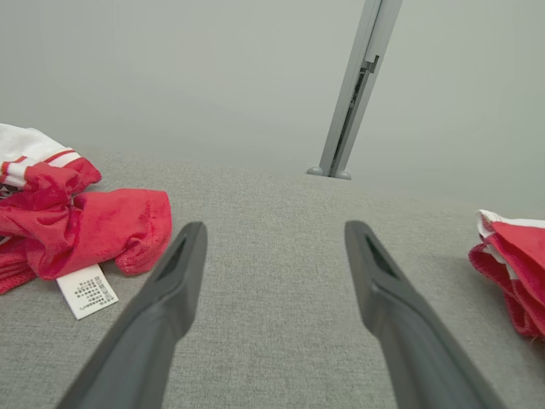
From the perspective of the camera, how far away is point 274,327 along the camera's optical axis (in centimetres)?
22.7

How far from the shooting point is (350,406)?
0.627ft

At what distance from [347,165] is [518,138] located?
0.43 meters

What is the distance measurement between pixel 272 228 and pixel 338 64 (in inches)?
20.54

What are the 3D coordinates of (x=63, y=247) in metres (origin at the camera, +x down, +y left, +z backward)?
(0.026, 0.127, -0.214)

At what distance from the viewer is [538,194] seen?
91.5cm

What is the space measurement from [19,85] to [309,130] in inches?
23.84

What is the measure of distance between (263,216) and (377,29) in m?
0.55

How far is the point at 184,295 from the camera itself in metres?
0.08

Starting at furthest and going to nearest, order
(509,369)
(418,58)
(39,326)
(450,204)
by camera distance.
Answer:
(418,58) > (450,204) > (509,369) > (39,326)

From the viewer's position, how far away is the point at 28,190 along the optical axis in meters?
0.22

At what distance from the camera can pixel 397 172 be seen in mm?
858

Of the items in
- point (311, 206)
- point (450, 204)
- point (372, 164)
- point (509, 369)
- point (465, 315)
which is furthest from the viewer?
point (372, 164)

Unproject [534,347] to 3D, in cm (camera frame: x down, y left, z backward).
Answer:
(10.8, -19.7, -24.9)

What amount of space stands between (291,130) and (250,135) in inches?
3.68

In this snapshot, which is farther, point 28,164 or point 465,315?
point 465,315

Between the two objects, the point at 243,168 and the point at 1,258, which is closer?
the point at 1,258

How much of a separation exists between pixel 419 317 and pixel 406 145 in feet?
2.70

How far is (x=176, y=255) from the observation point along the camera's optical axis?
0.09m

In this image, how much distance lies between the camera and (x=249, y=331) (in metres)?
0.22

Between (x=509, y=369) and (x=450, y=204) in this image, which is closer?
(x=509, y=369)

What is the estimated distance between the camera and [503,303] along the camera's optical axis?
0.29 meters

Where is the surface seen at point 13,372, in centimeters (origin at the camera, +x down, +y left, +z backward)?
(8.7, 13.4, -17.8)
